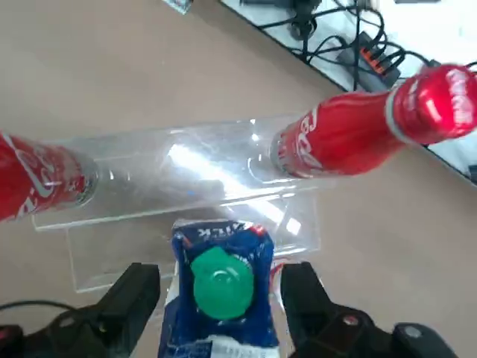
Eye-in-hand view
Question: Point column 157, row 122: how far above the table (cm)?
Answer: It's 0.0cm up.

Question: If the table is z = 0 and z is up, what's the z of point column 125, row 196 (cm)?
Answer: Its height is 15.2cm.

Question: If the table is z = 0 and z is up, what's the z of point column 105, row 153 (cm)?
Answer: It's 15.5cm up.

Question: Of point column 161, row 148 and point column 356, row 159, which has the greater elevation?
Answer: It's point column 356, row 159.

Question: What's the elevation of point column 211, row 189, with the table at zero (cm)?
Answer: Its height is 15.0cm.

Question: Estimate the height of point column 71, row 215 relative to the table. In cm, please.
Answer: It's 15.2cm up.

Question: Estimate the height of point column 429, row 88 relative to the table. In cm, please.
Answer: It's 33.4cm up.

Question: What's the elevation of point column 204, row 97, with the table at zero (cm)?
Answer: It's 0.0cm up.

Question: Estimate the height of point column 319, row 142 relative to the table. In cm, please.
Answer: It's 26.6cm up.

